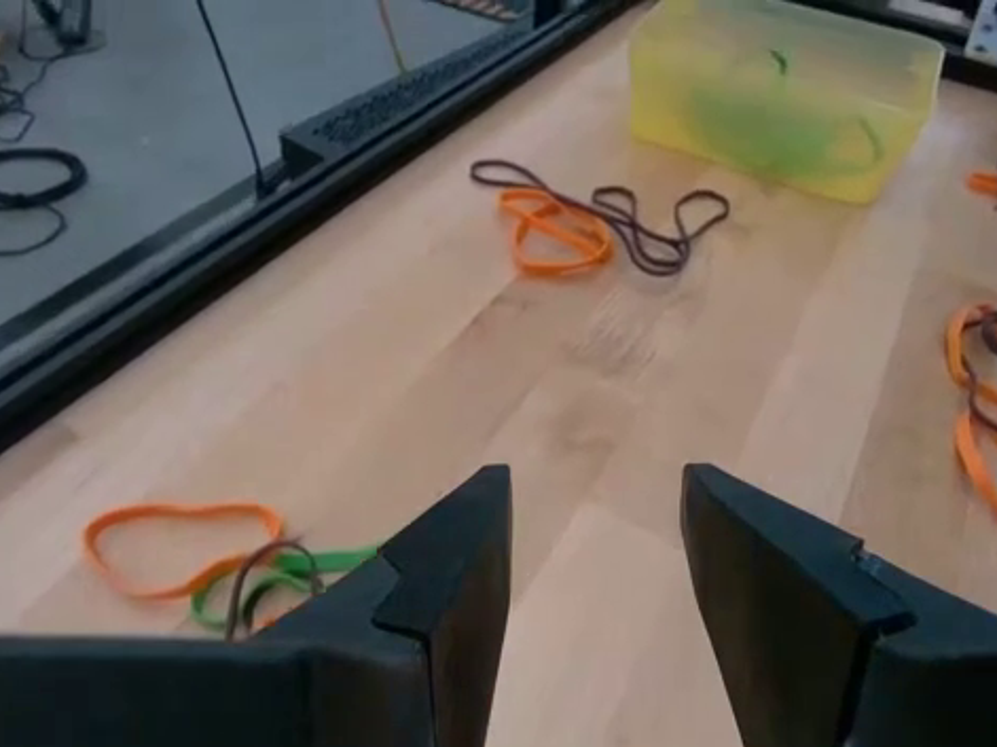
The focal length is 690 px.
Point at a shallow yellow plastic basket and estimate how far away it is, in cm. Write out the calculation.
Position in the image: (786, 87)
Opposite edges: (629, 55), (921, 128)
Size in the image = √((921 − 629)² + (128 − 55)²) = 301 px
Actual size ≈ 17.9 cm
Distance = focal length × actual size ÷ size in the image = 690 × 17.9 ÷ 301 = 41.0 cm
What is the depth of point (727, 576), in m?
0.087
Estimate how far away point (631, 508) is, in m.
0.277
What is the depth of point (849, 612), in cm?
6.2
